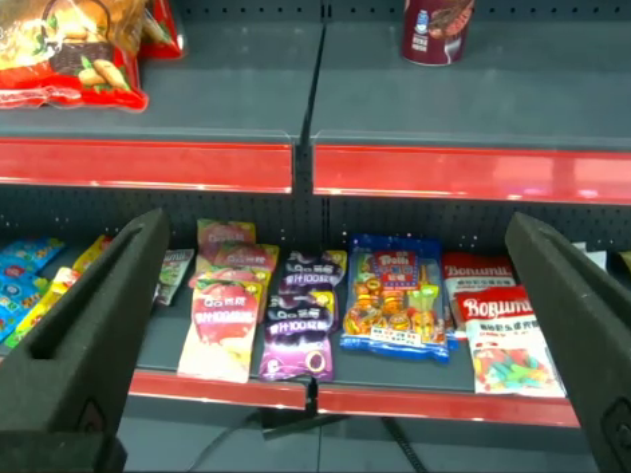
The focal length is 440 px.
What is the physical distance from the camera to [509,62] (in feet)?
1.493

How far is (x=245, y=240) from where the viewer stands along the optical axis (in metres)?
0.780

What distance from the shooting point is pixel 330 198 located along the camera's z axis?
2.443 feet

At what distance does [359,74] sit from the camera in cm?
44.3

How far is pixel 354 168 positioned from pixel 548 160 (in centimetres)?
14.8

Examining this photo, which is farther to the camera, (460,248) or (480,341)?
(460,248)

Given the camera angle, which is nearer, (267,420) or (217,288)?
(217,288)

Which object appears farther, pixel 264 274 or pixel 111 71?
pixel 264 274

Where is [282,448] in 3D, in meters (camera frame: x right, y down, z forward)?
(-0.073, 0.461, 0.929)

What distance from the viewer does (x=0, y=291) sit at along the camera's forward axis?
769mm

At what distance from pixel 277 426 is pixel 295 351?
0.370 metres

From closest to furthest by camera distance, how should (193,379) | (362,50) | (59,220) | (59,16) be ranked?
(59,16) → (362,50) → (193,379) → (59,220)

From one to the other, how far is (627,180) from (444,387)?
1.269 ft

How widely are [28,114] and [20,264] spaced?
557 mm

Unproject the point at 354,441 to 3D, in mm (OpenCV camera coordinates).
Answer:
(84, 448, 933)

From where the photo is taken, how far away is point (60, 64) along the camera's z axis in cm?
40.0

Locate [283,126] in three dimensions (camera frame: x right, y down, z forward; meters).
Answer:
(-0.027, -0.091, 0.365)

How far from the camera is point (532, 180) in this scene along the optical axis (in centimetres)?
34.2

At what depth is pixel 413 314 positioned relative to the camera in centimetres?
66.8

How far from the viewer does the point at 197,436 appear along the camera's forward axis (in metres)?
0.949

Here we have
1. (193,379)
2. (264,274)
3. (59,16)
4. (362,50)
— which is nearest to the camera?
(59,16)

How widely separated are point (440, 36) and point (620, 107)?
0.571 ft

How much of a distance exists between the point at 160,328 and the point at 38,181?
0.384 meters
